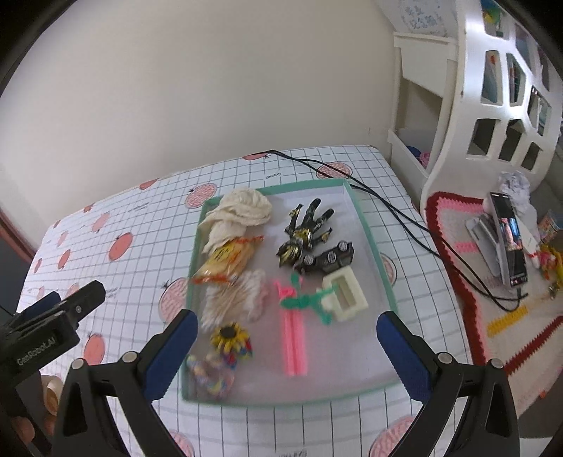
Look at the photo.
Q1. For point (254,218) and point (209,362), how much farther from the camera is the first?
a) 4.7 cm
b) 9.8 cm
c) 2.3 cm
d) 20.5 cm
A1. b

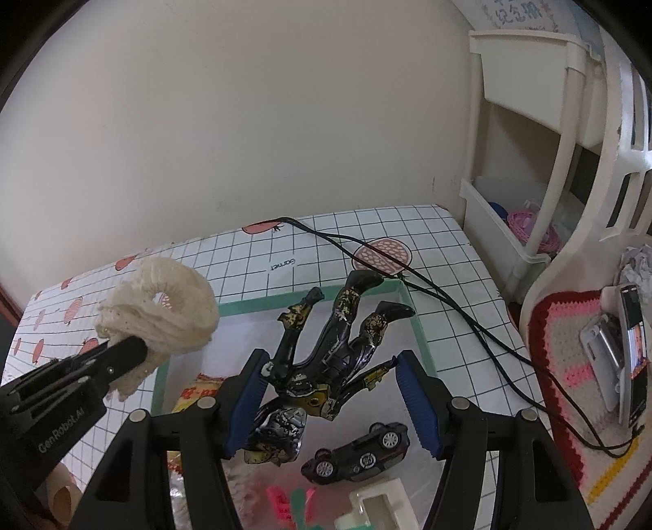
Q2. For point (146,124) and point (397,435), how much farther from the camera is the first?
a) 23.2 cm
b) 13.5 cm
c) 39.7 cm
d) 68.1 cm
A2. b

